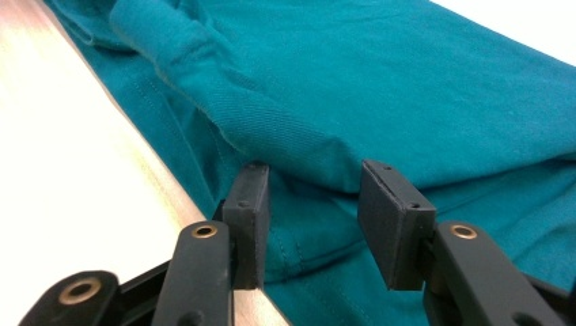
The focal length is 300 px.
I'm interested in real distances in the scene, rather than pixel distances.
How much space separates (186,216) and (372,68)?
0.127 meters

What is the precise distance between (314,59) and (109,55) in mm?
111

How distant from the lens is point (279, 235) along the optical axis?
9.0 cm

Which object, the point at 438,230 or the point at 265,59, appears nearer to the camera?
the point at 438,230

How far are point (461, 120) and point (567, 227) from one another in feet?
0.190

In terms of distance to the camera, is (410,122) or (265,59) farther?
(265,59)

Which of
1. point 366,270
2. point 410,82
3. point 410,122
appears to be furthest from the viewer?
point 410,82

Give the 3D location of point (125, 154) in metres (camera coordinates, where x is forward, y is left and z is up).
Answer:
(0.113, 0.062, 0.003)

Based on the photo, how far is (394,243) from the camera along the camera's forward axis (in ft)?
0.231

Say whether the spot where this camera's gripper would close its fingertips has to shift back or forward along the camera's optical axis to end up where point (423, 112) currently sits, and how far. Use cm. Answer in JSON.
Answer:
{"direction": "forward", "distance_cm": 3.2}

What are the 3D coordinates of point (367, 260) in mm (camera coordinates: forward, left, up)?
(90, -24, -30)

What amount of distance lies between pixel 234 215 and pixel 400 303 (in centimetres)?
5.6

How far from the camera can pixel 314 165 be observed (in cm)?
9.6

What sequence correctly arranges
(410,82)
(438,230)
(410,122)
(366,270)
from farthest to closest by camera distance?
(410,82) > (410,122) > (366,270) > (438,230)

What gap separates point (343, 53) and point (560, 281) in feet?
0.454

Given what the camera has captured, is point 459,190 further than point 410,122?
No

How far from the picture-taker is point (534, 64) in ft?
0.550

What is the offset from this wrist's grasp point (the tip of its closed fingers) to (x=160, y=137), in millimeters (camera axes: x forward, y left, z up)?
(4, 59, 17)

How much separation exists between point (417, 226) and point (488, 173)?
0.060 m

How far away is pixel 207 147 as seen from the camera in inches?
4.30

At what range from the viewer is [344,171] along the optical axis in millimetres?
99

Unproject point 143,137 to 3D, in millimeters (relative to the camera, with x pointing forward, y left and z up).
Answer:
(117, 57, 10)

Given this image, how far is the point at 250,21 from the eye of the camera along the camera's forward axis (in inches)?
7.29

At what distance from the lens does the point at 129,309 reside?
60mm

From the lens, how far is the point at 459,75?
0.164 m

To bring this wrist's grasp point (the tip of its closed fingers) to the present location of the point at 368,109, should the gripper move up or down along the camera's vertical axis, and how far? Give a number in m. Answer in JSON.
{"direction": "up", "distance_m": 0.033}

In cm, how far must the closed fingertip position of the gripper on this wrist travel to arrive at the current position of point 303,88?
5.8
